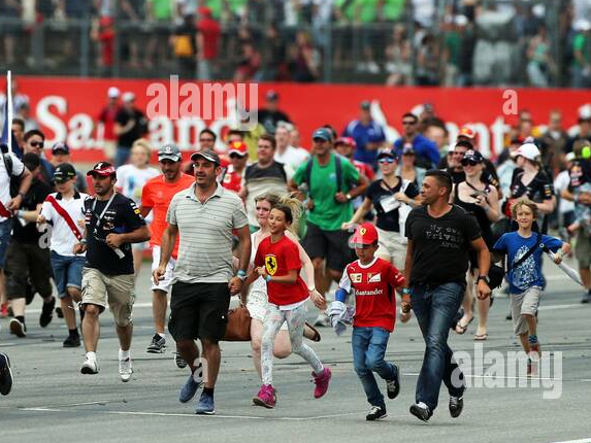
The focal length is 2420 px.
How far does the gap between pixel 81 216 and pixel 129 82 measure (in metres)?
15.4

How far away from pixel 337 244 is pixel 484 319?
6.70 ft

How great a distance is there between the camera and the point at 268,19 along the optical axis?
120ft

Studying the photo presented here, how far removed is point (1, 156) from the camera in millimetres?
22263

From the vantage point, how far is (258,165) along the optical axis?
23935 mm

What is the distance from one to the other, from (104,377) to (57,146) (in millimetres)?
4737

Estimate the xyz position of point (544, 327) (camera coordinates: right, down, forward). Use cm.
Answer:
(245, 104, 2407)

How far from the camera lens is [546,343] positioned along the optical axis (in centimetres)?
2255

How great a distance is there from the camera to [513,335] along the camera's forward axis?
2303cm

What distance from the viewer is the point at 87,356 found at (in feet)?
65.2

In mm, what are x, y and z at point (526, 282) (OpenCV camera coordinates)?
(1890, 501, 19923)

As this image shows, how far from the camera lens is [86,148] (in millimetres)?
37542

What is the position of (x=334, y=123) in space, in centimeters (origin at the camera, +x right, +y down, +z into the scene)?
(59, -147, 3618)

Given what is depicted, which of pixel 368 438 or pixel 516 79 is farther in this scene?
pixel 516 79

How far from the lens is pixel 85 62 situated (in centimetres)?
3719

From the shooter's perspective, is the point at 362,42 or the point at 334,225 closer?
the point at 334,225

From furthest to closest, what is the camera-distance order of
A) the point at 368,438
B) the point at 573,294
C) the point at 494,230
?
1. the point at 573,294
2. the point at 494,230
3. the point at 368,438

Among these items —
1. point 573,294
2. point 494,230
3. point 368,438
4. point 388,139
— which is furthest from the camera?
point 388,139

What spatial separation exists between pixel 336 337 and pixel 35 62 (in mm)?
15152

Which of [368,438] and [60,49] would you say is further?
[60,49]

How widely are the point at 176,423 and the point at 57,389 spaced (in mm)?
2271

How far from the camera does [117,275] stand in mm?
20307

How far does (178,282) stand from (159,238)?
13.7 feet
